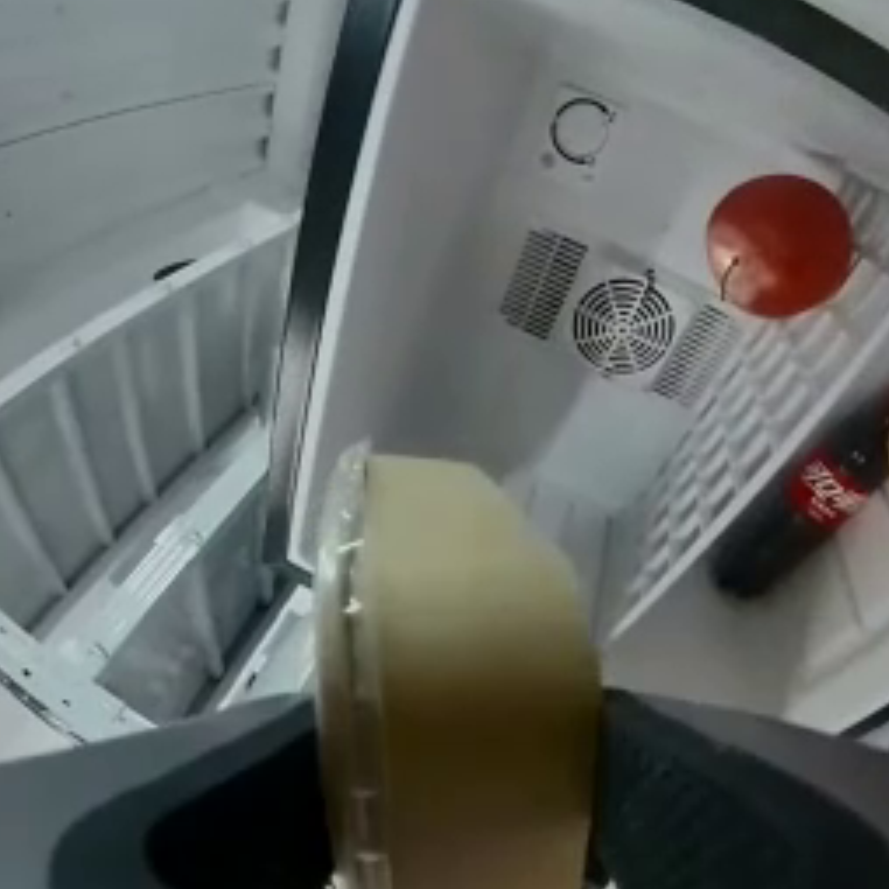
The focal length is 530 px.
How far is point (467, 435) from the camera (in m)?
0.51
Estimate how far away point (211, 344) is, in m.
1.23
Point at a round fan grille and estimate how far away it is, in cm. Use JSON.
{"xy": [621, 327], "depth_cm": 40.2}
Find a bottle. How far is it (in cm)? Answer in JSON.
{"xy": [845, 470], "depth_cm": 36.3}
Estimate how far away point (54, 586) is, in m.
0.96
